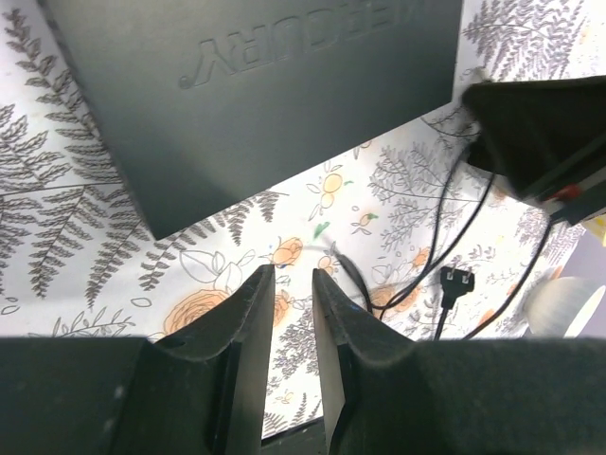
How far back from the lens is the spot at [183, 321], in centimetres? 17.9 centimetres or so.
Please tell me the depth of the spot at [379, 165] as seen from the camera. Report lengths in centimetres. Around 21.4 centimetres.
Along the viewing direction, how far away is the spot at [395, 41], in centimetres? Looks like 14.7 centimetres.
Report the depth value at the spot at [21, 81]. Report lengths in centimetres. It's roughly 10.5 centimetres from the lens.
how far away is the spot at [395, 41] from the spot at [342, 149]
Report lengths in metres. Looks like 0.047 metres.
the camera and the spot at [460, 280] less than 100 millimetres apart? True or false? False
